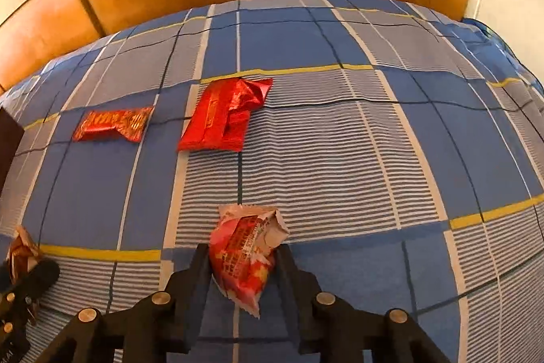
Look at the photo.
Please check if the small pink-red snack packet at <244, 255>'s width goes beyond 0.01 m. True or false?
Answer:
true
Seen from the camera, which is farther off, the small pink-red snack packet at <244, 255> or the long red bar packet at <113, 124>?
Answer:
the long red bar packet
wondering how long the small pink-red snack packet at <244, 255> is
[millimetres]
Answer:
43 mm
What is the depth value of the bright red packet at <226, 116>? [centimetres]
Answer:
16.3 cm
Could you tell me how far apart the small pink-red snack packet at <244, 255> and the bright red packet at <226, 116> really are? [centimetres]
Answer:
10.0 cm
